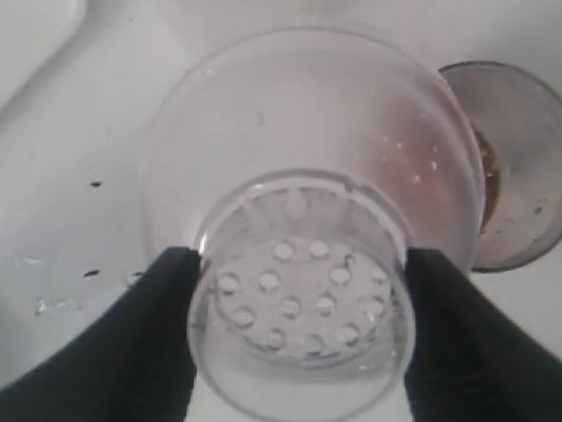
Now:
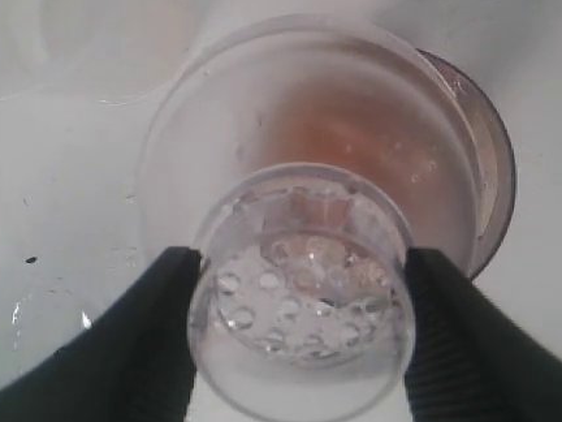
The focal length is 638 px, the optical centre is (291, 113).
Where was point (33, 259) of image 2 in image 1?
[97, 184]
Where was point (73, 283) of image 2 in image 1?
[127, 216]
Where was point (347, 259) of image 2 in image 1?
moved
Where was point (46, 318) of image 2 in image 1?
[91, 240]
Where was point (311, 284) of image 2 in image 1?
moved
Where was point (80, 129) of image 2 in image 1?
[177, 88]
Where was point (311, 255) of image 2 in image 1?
moved
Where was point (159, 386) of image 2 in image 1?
on the gripper
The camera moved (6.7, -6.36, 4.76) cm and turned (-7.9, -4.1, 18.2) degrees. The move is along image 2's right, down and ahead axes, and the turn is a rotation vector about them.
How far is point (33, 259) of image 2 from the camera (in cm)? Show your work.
In image 1: (97, 184)
Lens distortion: small
Corrected for the turn = (97, 184) rotated by (7.9, 4.1, -18.2) degrees = (164, 145)
Shift in x = 164 - 33 = 131 px
Pixels from centre = 164 - 291 = -127 px
Depth = (focal length × move right - pixels from centre × move ahead) / shift = (638 × 6.7 - (-127) × 4.76) / 131 = (4274.6 - (-604.52)) / 131 = 4879.12 / 131 = 37.2 cm
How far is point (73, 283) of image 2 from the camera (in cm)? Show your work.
In image 1: (127, 216)
Lens distortion: small
Corrected for the turn = (127, 216) rotated by (7.9, 4.1, -18.2) degrees = (202, 165)
Shift in x = 202 - 73 = 129 px
Pixels from centre = 202 - 291 = -89 px
Depth = (focal length × move right - pixels from centre × move ahead) / shift = (638 × 6.7 - (-89) × 4.76) / 129 = (4274.6 - (-423.64)) / 129 = 4698.24 / 129 = 36.4 cm
